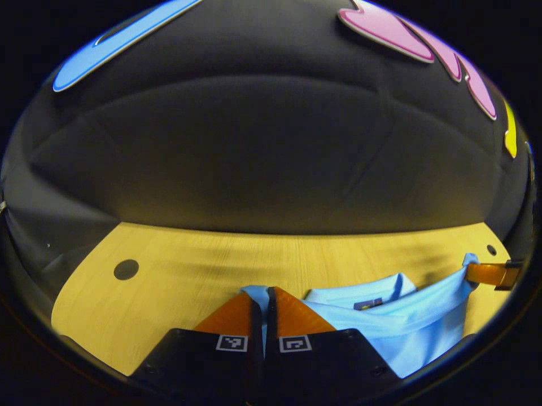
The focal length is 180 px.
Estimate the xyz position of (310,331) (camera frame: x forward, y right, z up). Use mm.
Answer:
(69, 21, -75)

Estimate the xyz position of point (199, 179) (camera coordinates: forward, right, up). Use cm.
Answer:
(19.4, -8.2, 3.2)

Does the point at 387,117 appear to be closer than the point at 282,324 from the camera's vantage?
No

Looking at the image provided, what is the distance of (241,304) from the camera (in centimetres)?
10.5

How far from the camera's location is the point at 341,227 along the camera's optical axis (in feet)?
0.875

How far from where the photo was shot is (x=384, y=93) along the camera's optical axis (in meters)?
0.111

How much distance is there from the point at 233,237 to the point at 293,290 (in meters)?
0.143

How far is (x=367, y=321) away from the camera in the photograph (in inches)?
5.13

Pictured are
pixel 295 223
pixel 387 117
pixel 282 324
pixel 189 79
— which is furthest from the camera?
pixel 295 223

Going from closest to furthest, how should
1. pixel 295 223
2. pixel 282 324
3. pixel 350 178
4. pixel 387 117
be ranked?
1. pixel 282 324
2. pixel 387 117
3. pixel 350 178
4. pixel 295 223

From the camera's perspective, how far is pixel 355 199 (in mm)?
215

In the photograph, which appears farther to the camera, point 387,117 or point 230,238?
point 230,238

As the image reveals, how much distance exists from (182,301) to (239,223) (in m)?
0.154

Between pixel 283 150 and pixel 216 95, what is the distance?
8.5 cm

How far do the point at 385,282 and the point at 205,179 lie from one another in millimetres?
283

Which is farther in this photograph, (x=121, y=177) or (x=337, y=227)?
(x=337, y=227)

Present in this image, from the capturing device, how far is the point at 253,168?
0.182m

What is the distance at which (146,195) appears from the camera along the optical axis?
219 mm

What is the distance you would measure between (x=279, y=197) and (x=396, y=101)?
0.589 ft

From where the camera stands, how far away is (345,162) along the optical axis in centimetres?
17.1

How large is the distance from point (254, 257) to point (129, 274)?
0.213 m

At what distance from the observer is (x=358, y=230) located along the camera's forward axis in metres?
0.273

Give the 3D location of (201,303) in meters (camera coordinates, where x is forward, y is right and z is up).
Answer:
(0.183, -0.087, -0.143)
